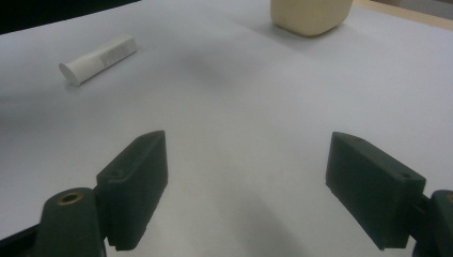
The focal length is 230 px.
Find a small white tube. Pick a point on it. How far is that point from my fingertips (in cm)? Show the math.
Where the fingertips would meet: at (244, 142), depth: about 11.2 cm
Small white tube: at (83, 66), depth: about 25.1 cm
Forward = object depth - fingertip depth = 25.1 - 11.2 = 13.9 cm
Right of the fingertips: about -16.3 cm
Down from the fingertips: about -7.4 cm
Straight-line distance = sqrt(forward^2 + right^2 + down^2) = sqrt(13.9^2 + (-16.3)^2 + (-7.4)^2) = 22.7 cm
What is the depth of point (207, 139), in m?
0.189
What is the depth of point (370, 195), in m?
0.074
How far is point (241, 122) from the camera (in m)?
0.200
